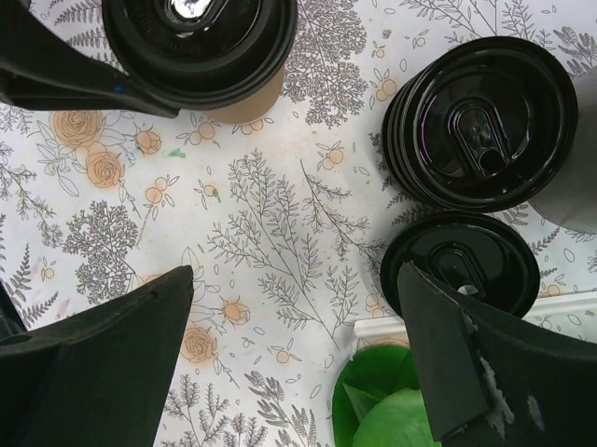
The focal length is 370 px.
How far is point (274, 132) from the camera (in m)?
0.260
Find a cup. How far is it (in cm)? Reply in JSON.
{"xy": [210, 56], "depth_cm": 16.0}
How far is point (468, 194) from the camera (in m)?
0.201
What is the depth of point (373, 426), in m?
0.200
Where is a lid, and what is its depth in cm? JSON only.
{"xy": [473, 253], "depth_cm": 23.3}
